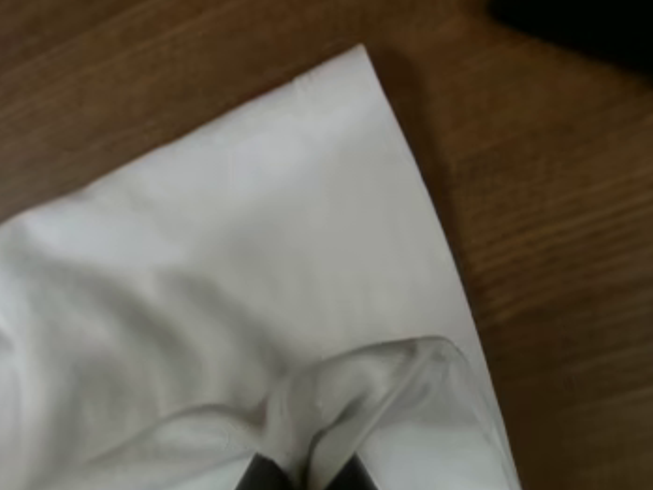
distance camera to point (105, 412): 20.9 centimetres
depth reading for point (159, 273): 20.5 centimetres
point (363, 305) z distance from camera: 19.2 centimetres
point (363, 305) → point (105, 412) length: 9.8 centimetres
